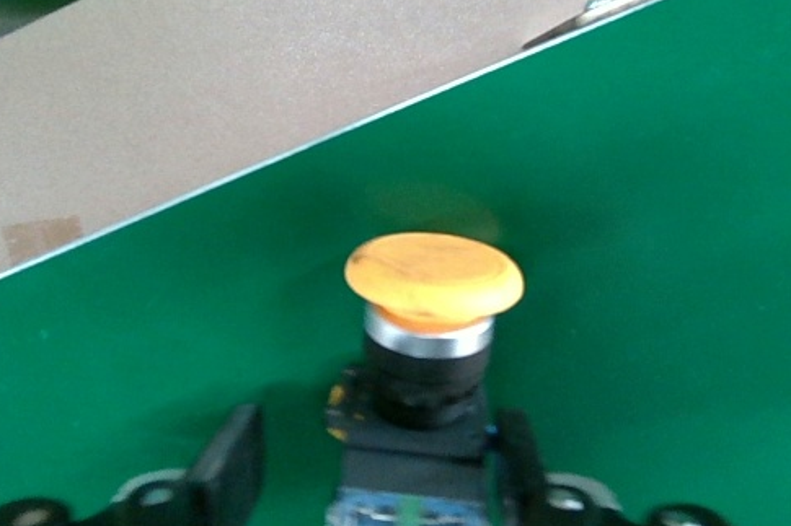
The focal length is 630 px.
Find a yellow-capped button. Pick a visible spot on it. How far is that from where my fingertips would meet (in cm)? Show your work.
Where the fingertips would meet: at (381, 440), depth: about 16.4 cm
Yellow-capped button: at (436, 282), depth: about 12.7 cm
Forward = object depth - fingertip depth = 12.7 - 16.4 = -3.7 cm
Right of the fingertips: about 1.3 cm
Down from the fingertips: about -4.5 cm
Total distance = sqrt(forward^2 + right^2 + down^2) = sqrt((-3.7)^2 + 1.3^2 + (-4.5)^2) = 6.0 cm
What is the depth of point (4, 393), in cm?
16.3
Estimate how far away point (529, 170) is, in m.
0.152
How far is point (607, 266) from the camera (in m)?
0.156
